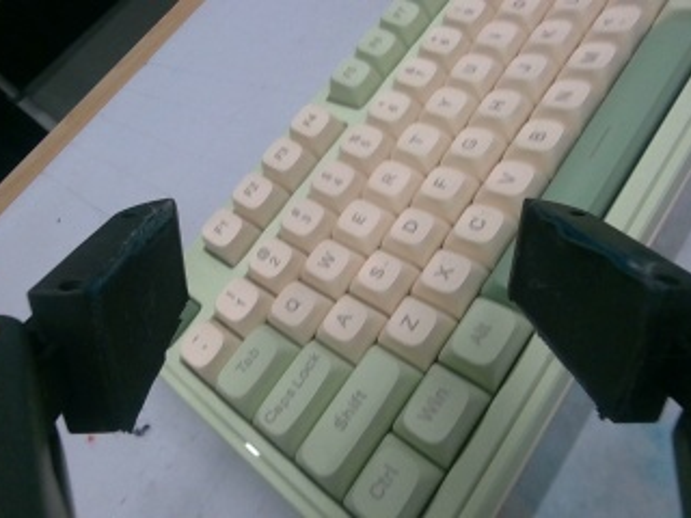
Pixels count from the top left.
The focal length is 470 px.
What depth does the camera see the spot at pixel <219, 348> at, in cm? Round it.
Looks like 15 centimetres.
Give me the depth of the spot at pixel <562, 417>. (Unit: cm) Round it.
14 centimetres, roughly.
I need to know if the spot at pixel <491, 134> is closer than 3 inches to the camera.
No.
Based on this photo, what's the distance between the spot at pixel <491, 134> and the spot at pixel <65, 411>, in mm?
I'd say 146 millimetres.
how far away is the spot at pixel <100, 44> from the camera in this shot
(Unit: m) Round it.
That's 1.45 metres.
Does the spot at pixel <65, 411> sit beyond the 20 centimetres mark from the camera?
No.
